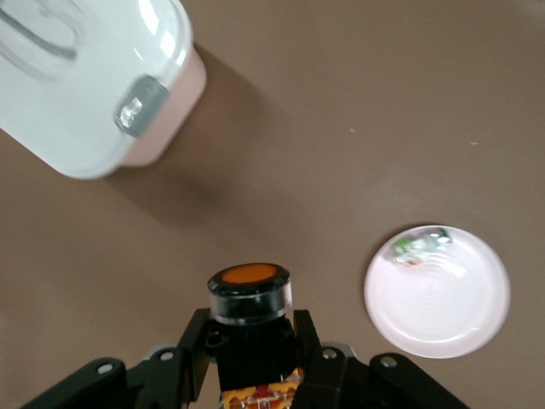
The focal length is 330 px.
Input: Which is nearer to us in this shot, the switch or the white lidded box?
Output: switch
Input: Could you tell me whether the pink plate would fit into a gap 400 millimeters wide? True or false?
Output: True.
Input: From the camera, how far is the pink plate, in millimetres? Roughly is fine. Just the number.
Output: 464
